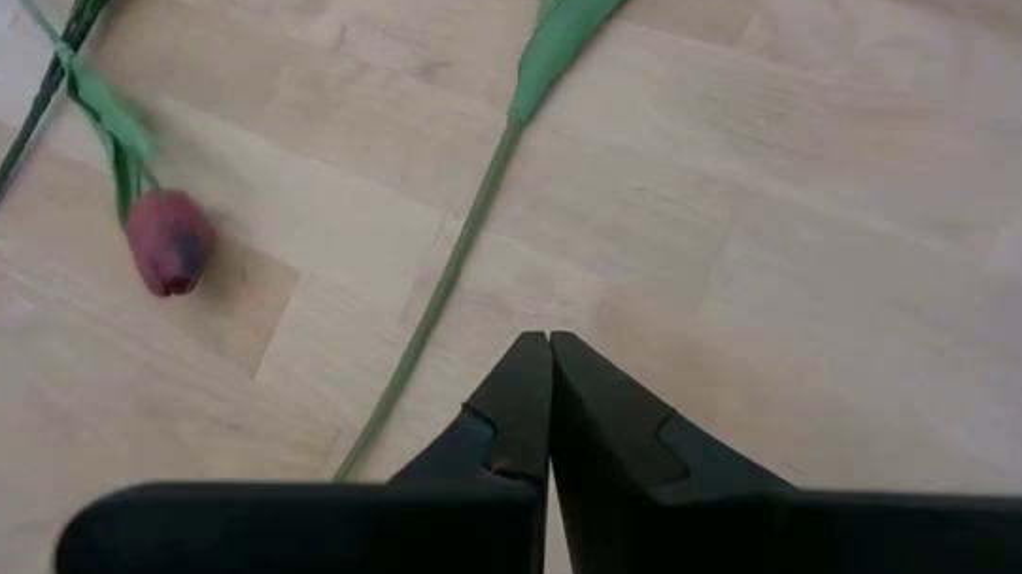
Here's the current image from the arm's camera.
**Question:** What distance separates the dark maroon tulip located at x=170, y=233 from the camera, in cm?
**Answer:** It's about 24.7 centimeters away.

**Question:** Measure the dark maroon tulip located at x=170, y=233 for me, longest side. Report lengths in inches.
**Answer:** 1.7 inches end to end.

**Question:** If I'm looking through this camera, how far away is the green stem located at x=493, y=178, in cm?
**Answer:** It's 23.7 centimeters away.

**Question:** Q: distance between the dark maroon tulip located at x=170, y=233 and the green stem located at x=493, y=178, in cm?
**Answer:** The distance is about 13.3 centimeters.

